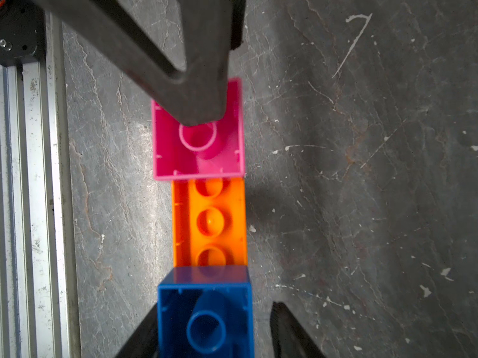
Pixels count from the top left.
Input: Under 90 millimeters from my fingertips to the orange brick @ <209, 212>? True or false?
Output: True.
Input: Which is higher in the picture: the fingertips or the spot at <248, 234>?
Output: The spot at <248, 234>.
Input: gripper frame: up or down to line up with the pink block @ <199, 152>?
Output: Up.
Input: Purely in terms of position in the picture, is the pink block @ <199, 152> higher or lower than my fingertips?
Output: Higher.
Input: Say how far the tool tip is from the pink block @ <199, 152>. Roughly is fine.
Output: 0.07 meters.
